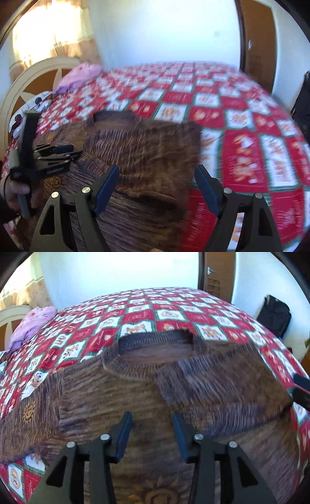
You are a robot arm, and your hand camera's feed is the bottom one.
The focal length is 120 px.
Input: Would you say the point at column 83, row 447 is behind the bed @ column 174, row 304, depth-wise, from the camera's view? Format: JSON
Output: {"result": false}
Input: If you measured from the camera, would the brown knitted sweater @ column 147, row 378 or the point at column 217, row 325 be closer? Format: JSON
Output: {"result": "brown knitted sweater @ column 147, row 378"}
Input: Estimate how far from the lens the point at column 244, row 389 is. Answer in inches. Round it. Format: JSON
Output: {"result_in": 5}
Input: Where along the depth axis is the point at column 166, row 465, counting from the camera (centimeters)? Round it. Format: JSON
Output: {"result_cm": 9}
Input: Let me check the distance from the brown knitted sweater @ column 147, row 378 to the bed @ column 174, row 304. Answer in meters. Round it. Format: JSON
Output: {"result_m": 0.41}
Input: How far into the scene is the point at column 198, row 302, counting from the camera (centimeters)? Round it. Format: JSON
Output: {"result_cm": 44}
